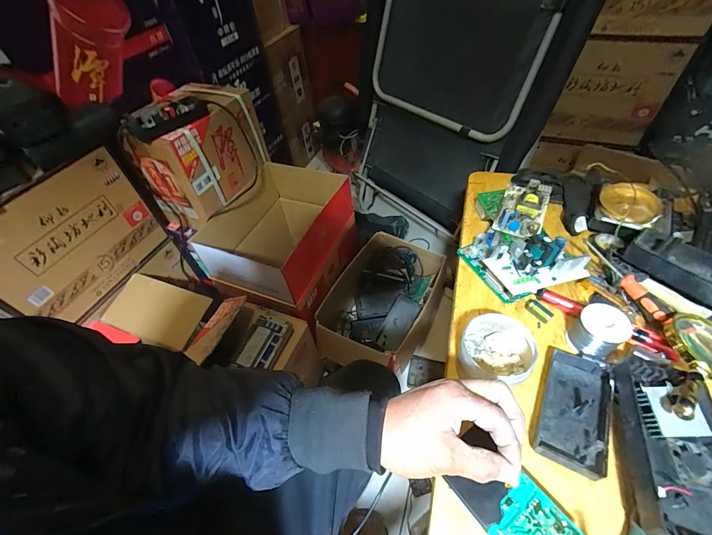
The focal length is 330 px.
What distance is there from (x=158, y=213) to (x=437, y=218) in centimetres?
83.3

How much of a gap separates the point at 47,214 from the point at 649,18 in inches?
58.98

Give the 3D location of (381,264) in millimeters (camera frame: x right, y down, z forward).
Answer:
(80, -9, 1052)

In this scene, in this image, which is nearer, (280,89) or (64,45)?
(64,45)

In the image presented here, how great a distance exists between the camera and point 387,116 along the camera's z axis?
1.068 metres

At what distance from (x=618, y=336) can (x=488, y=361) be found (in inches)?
6.04

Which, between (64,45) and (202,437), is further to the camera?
(64,45)

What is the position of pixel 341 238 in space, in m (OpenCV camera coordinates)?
(-0.042, -0.085, 0.972)

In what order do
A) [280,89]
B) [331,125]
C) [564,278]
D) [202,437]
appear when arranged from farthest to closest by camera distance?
[331,125], [280,89], [564,278], [202,437]

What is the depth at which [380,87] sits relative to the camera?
3.356 feet

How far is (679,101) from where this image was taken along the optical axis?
94.6cm

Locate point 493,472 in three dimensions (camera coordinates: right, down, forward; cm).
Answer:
(10.8, 16.2, 26.4)

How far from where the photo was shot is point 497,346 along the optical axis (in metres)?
0.426

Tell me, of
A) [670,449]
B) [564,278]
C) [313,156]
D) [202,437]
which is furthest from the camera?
[313,156]

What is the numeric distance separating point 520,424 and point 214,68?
1.114m

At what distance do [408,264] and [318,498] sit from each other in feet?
2.351

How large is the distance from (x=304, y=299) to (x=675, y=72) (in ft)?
3.917

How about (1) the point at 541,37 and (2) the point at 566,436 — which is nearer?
(2) the point at 566,436

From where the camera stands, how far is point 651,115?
1010 mm

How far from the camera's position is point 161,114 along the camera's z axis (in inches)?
29.49

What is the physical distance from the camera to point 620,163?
3.643 feet

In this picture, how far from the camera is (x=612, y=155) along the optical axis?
3.657 ft

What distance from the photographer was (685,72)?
0.914m
